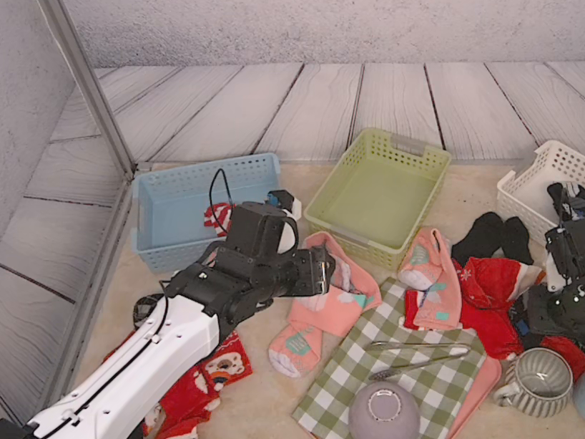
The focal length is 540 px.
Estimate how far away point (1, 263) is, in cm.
83.0
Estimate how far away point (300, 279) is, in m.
0.73
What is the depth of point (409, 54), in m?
1.07
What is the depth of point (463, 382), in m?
0.89
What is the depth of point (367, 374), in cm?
90.2
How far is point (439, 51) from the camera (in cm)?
106.4
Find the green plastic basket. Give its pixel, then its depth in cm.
(375, 198), 121.6 cm
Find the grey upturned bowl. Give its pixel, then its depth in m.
(384, 418), 0.800 m
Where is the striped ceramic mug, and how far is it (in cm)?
(538, 381), 90.0 cm
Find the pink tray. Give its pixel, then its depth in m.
(488, 378), 0.902 m
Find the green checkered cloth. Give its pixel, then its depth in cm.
(440, 367), 91.3 cm
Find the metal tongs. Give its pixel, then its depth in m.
(452, 354), 0.928 m
